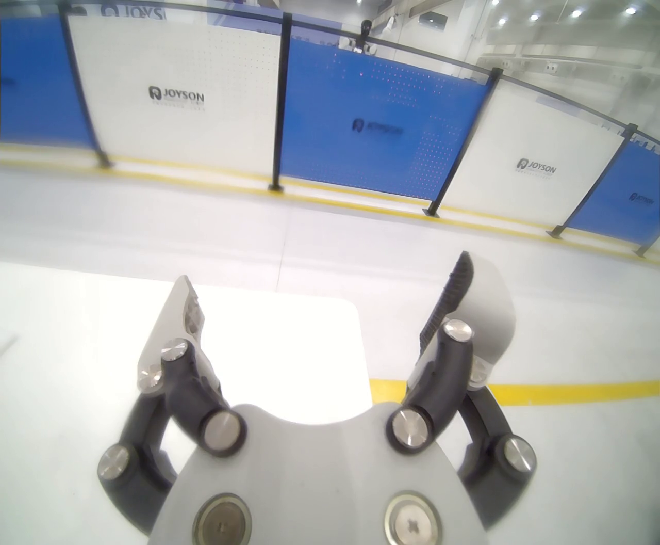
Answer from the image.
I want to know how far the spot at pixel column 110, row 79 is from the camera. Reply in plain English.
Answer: It's roughly 1.65 m from the lens.
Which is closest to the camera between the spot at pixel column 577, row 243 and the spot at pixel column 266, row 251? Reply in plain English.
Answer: Going with the spot at pixel column 266, row 251.
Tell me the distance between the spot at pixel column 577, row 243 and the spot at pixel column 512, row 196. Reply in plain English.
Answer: About 0.88 m.
